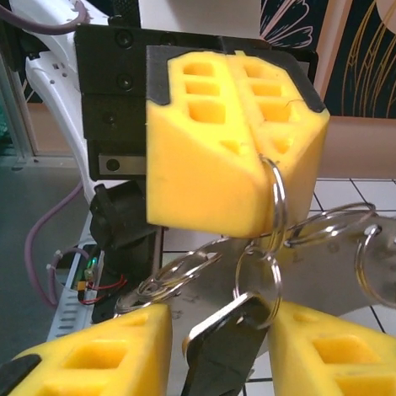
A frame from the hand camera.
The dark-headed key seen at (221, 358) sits 1 cm from the gripper's fingertips.
